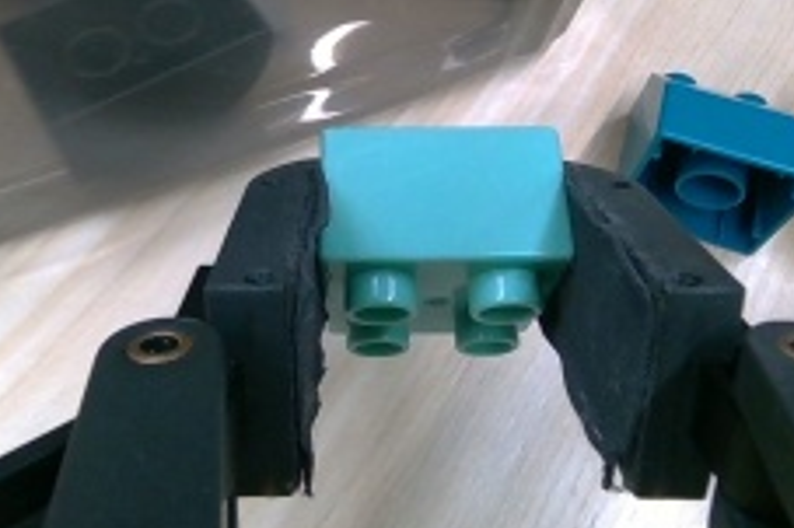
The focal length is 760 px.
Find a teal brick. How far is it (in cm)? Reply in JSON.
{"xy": [438, 229], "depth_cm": 9.6}
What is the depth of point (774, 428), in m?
0.06
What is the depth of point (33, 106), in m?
0.17
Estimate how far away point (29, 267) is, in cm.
15.8
